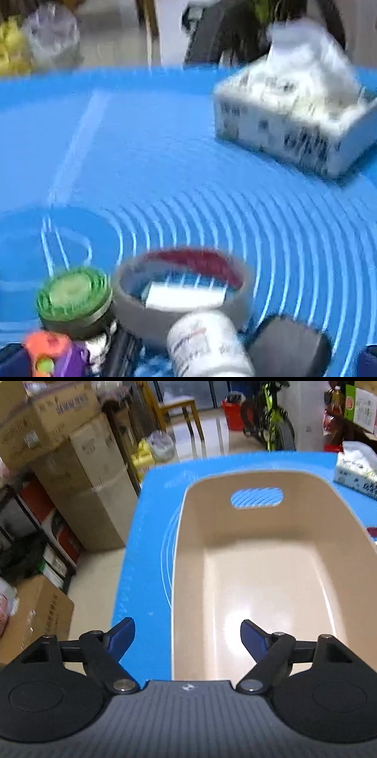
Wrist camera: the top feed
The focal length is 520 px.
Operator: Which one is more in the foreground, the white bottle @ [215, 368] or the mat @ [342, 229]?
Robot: The white bottle is nearer the lens.
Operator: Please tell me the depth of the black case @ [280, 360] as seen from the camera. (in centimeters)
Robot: About 27.0cm from the camera.
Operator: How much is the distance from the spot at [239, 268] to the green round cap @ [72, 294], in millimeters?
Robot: roughly 104mm
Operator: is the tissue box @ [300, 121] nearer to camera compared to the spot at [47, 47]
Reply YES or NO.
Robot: YES
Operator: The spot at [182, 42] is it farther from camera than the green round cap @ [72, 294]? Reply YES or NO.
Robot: YES
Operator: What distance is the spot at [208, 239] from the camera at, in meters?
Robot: 0.376m from the camera.
